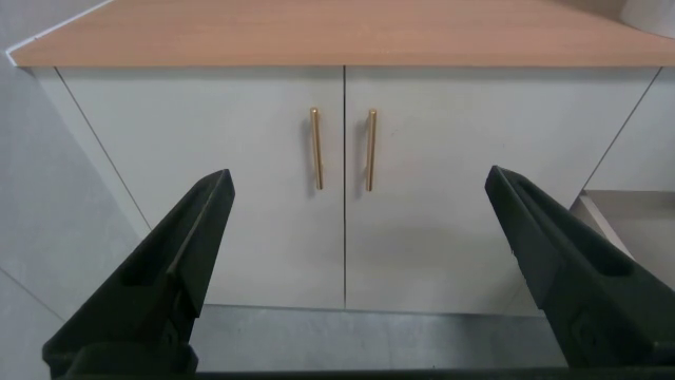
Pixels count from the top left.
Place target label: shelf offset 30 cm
> How far away from the viewer does the point at (396, 159) sit?
0.575 metres, roughly.
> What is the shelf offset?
The shelf offset is 30 cm.
> How far back from the lens is the point at (611, 40)?
Its depth is about 0.473 metres.
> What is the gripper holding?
Nothing, it's empty
> In this picture, how far from the camera is the cabinet doors @ (343, 181)?
Depth: 0.612 metres.
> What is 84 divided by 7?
Twelve
> farther from camera: the point at (538, 343) or the point at (519, 91)?
The point at (538, 343) sits farther back.
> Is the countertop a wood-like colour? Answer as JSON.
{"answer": "yes"}
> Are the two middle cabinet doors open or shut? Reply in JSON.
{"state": "shut"}
